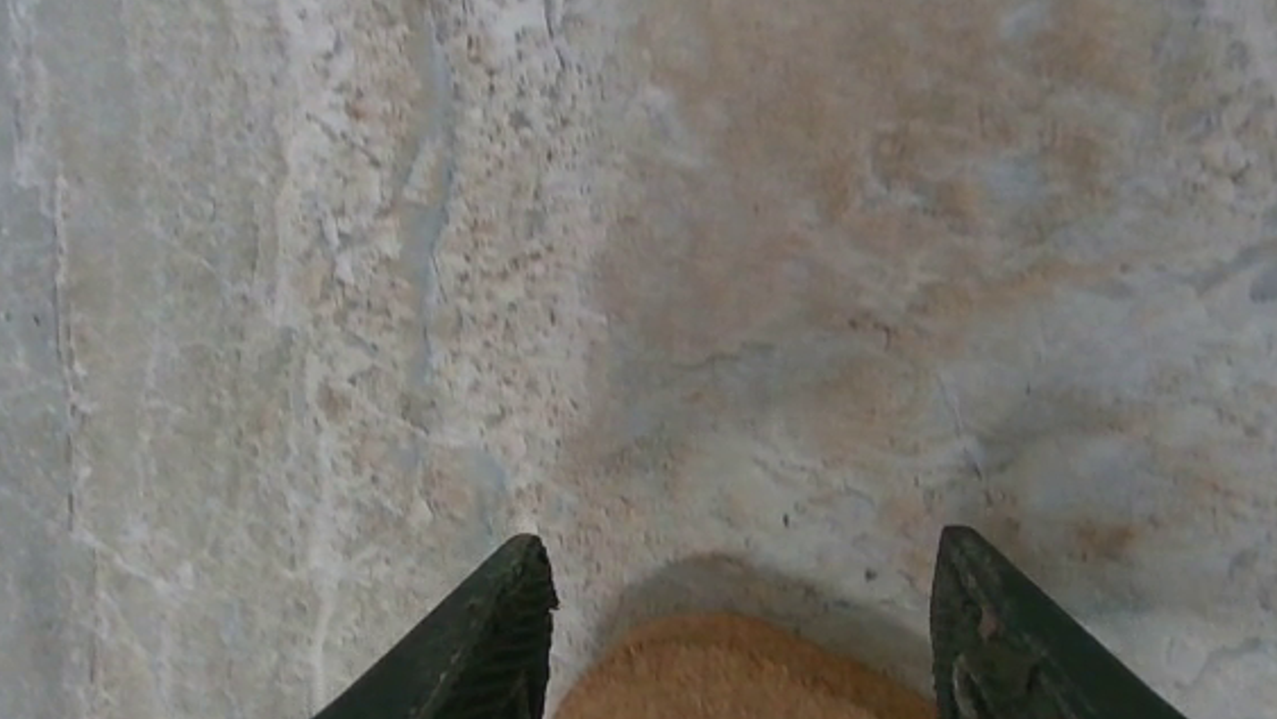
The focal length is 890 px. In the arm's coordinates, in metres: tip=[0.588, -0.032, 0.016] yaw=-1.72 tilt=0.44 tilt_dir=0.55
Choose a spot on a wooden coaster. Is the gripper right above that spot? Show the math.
Wooden coaster: pixel (706, 706)
Where the gripper would land: (762, 547)
Error right in the image: about -0.005 m
Error up in the image: about -0.018 m
Image right, in the arm's axes = (cos(yaw), sin(yaw)) = (cos(-1.72), sin(-1.72)) = (-0.149, -0.989)
Image up, in the arm's axes = (-sin(yaw), cos(yaw)) = (0.989, -0.149)
Move = error right * image right + error up * image up = -0.005 * (-0.149, -0.989) + (-0.018) * (0.989, -0.149) = (-0.017, 0.008) m
Goal = tip + move = (0.588, -0.032) + (-0.017, 0.008) = (0.571, -0.024) m
Length of the move = sqrt((-0.017)^2 + 0.008^2) = 0.019 m
Lined up (within 0.02 m)? 0.019 < 0.02, so yes
